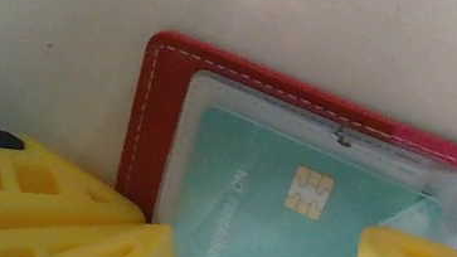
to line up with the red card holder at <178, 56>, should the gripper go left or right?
Left.
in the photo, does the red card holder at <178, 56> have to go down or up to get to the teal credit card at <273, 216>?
Down.
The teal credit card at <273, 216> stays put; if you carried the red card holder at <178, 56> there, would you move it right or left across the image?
Right.
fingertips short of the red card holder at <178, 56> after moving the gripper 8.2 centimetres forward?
No.
